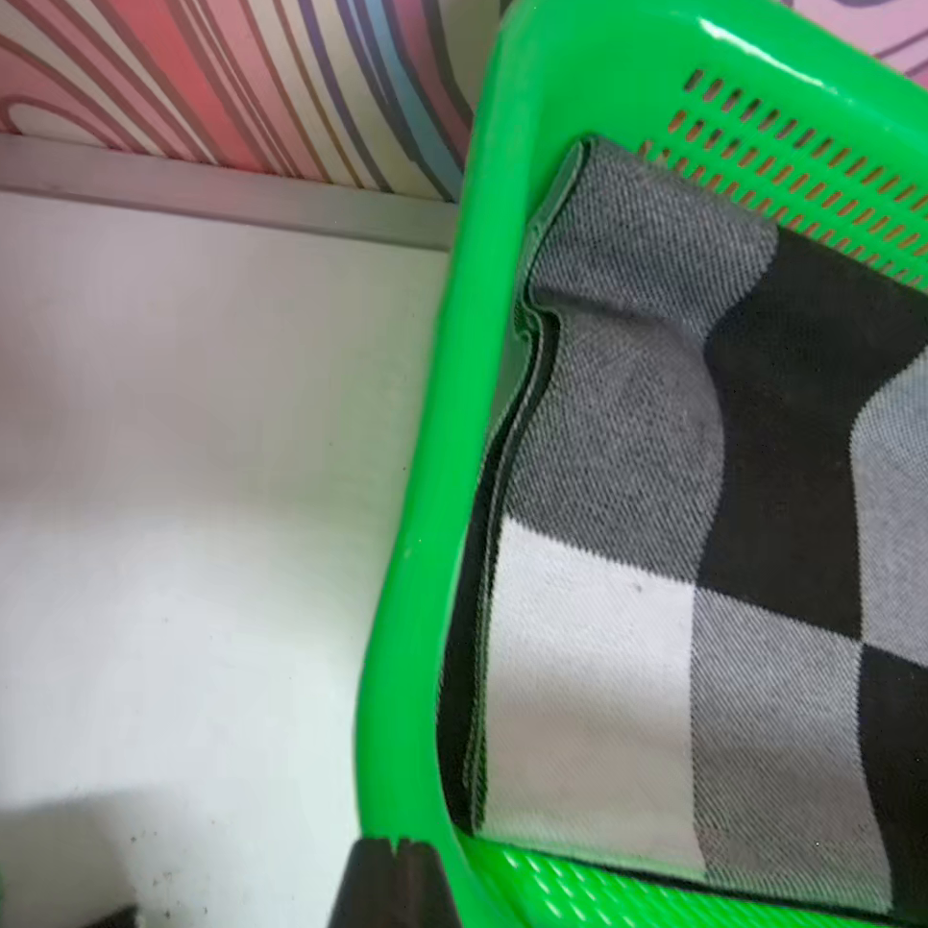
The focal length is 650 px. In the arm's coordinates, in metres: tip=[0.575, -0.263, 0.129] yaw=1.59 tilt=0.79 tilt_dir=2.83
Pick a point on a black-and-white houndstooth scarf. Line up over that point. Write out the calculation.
Black-and-white houndstooth scarf: at (829, 618)
Going straight down, the gripper lands at: (279, 789)
Offset right in the image ≈ 0.188 m
Offset up in the image ≈ 0.050 m
Image right, in the arm's axes = (cos(yaw), sin(yaw)) = (cos(1.59), sin(1.59)) = (-0.019, 1.000)
Image up, in the arm's axes = (-sin(yaw), cos(yaw)) = (-1.000, -0.019)
Move = offset right × image right + offset up × image up = 0.188 × (-0.019, 1.000) + 0.050 × (-1.000, -0.019) = (-0.054, 0.187) m
Goal = tip + move = (0.575, -0.263) + (-0.054, 0.187) = (0.521, -0.076) m
Distance to move = √((-0.054)² + 0.187²) = 0.195 m
Lined up before moving (within 0.02 m)? 0.195 ≥ 0.02, so no
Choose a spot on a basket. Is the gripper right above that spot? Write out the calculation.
Basket: at (842, 158)
Going straight down, the gripper lands at: (279, 789)
Offset right in the image ≈ 0.150 m
Offset up in the image ≈ 0.175 m
Image right, in the arm's axes = (cos(yaw), sin(yaw)) = (cos(1.59), sin(1.59)) = (-0.019, 1.000)
Image up, in the arm's axes = (-sin(yaw), cos(yaw)) = (-1.000, -0.019)
Move = offset right × image right + offset up × image up = 0.150 × (-0.019, 1.000) + 0.175 × (-1.000, -0.019) = (-0.178, 0.147) m
Goal = tip + move = (0.575, -0.263) + (-0.178, 0.147) = (0.397, -0.116) m
Distance to move = √((-0.178)² + 0.147²) = 0.231 m
Lined up (within 0.02 m)? 0.231 ≥ 0.02, so no
